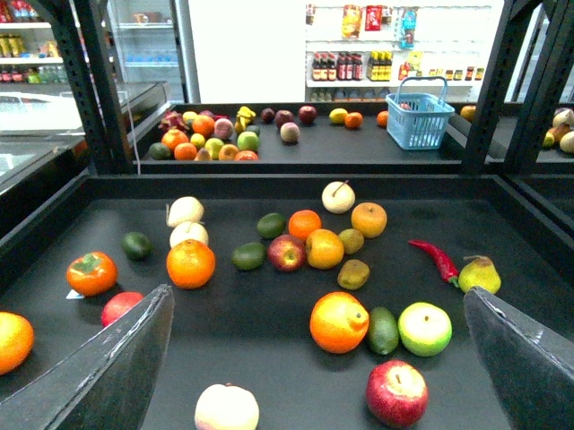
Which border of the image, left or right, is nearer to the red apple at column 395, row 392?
right

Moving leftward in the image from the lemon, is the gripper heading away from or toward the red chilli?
away from

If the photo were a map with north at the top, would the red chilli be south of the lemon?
yes

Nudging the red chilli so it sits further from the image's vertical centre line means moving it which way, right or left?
right

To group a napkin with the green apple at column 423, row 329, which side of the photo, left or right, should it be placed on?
right

